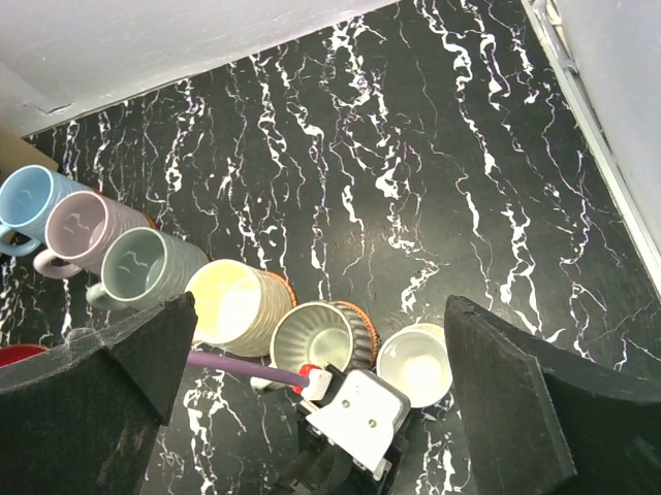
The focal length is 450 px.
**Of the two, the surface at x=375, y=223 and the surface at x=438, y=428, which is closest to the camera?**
surface at x=438, y=428

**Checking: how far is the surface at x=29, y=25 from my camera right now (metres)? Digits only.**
0.638

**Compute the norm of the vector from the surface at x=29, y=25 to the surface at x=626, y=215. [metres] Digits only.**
0.814

